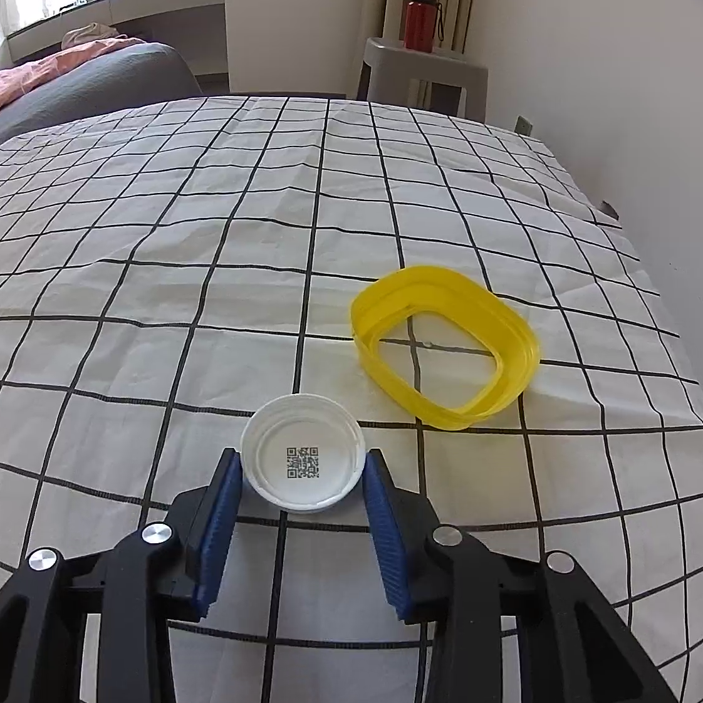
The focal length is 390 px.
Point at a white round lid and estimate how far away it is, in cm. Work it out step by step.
Pixel: (300, 445)
Endpoints: (247, 424), (358, 479)
Size in the image = √((358 - 247)² + (479 - 424)²) = 124 px
Physical size ≈ 4.0 cm
Depth = focal length × physical size / size in the image = 390 × 4.0 / 124 = 12.6 cm
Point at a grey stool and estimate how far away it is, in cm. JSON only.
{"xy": [450, 75], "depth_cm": 63.3}
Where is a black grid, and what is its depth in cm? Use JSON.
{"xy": [56, 355], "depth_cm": 15.1}
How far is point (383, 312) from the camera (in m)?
0.16
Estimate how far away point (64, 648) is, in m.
0.05
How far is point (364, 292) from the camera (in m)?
0.15
